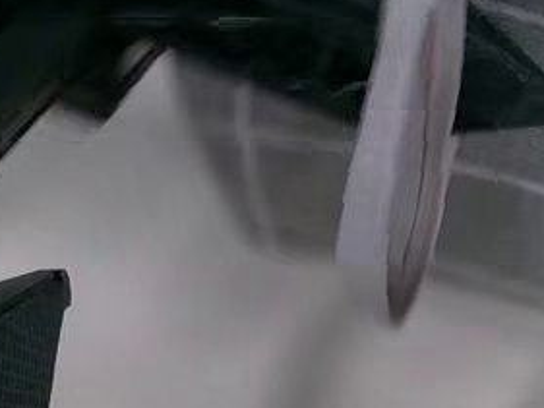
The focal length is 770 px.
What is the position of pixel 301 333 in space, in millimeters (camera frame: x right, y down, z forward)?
(7, 34, 198)

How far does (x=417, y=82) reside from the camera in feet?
0.390

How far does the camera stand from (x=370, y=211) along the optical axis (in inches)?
4.84

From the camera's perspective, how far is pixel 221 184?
7.89 inches

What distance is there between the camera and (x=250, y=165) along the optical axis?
0.592 ft

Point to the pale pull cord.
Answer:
(403, 157)

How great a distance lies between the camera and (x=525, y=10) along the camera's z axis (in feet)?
0.438

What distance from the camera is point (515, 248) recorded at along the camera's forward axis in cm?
18.7

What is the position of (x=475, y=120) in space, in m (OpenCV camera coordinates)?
(0.037, -0.015, 0.140)

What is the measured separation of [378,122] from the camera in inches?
4.71

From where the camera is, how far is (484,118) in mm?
140
